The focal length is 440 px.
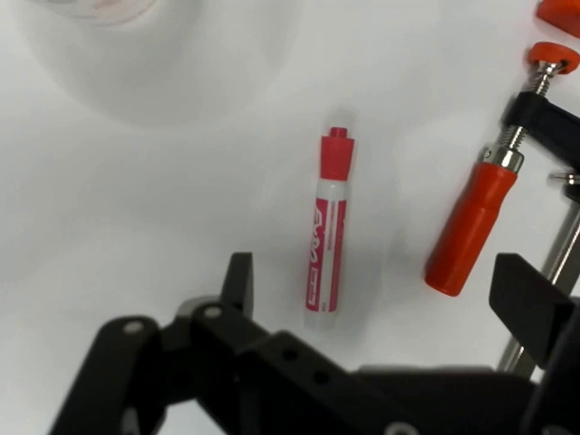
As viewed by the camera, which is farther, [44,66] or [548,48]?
[548,48]

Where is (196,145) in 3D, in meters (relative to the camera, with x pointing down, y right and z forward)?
(-0.039, -0.051, 0.240)

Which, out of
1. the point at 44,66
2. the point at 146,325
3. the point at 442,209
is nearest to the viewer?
the point at 146,325

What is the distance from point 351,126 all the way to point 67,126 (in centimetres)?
15.2

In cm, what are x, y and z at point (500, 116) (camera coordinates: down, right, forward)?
(-6.1, 12.7, 26.9)

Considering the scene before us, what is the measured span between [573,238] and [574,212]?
1.8cm

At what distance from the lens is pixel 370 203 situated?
0.867 ft

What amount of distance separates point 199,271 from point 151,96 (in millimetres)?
99

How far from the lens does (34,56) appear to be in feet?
0.718

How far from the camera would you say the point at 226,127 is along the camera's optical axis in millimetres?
241

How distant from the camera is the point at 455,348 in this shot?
29.3 centimetres

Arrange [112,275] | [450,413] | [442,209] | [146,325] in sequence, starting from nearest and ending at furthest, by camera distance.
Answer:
[450,413] < [146,325] < [112,275] < [442,209]

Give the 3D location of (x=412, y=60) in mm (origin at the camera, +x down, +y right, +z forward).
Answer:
(-90, 69, 253)

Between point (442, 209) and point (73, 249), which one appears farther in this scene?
point (442, 209)

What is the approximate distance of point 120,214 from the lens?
24.0 cm

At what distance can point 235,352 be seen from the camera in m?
0.095

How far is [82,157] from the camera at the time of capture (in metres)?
0.231

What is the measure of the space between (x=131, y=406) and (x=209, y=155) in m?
0.173

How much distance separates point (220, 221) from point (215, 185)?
0.068ft

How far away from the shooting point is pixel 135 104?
0.231 m

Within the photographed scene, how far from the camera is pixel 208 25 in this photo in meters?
0.230

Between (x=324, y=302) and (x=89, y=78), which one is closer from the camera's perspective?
(x=89, y=78)

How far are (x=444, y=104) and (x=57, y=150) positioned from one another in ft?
0.709
